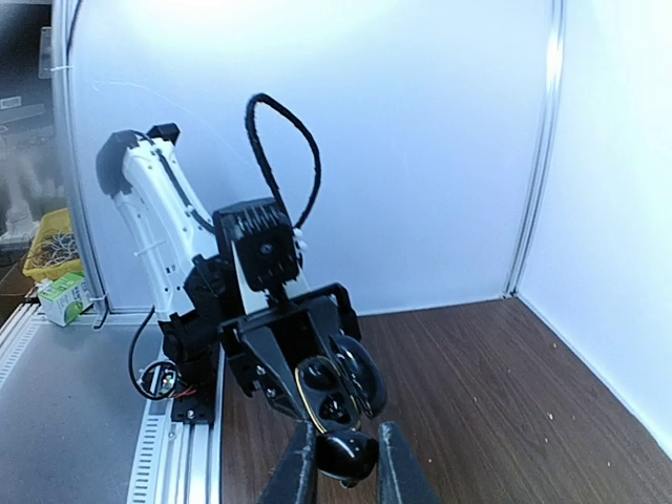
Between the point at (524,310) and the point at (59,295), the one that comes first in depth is the point at (59,295).
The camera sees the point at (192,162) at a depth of 0.60 m.
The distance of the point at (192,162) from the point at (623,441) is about 0.92 m.
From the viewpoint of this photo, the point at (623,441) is 0.41 m away.
